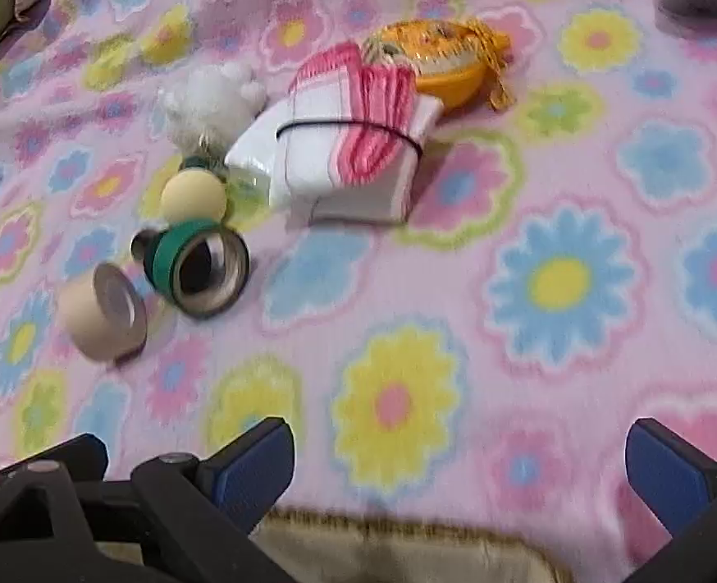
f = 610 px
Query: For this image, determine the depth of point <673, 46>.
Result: about 30.9 cm
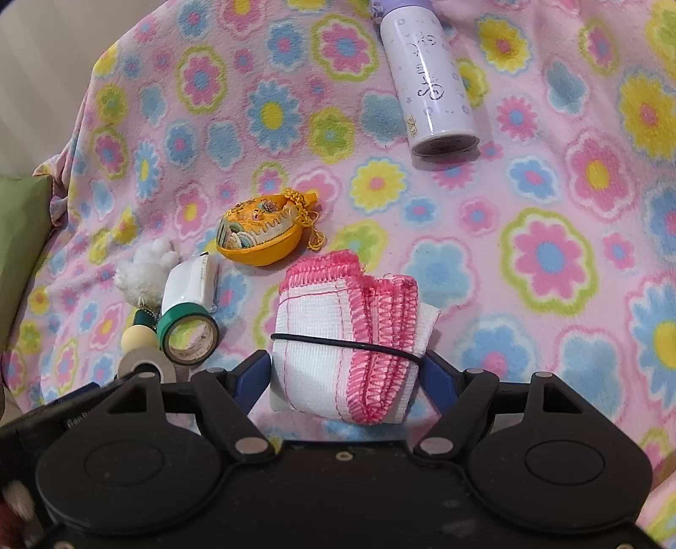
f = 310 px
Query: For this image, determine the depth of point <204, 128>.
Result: about 30.7 cm
